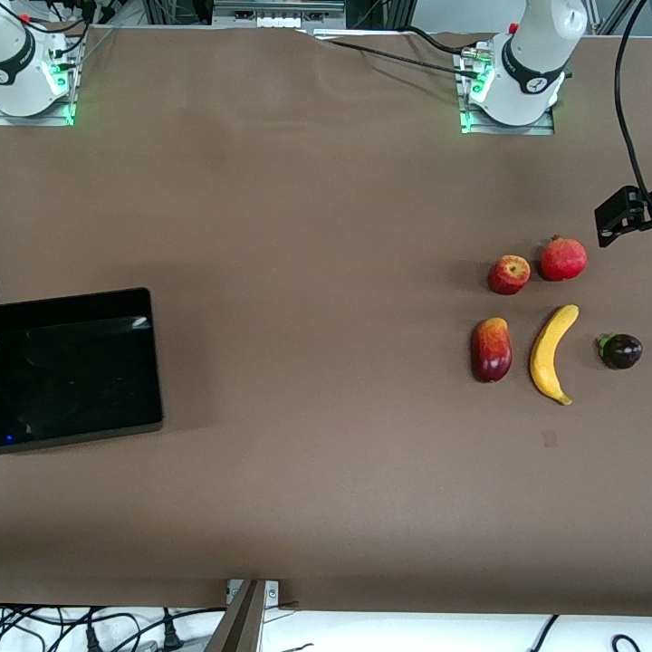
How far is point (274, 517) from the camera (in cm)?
100.3
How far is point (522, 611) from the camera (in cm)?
95.7
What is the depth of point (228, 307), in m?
1.126
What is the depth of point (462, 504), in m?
1.008
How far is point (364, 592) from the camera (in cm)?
96.2
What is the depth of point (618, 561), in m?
0.980
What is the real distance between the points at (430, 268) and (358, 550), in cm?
54.0
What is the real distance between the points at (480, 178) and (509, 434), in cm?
52.2
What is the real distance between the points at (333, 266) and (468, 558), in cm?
56.6
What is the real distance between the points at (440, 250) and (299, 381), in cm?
38.8
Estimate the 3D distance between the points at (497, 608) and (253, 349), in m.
0.592
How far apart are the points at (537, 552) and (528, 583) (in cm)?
5.2
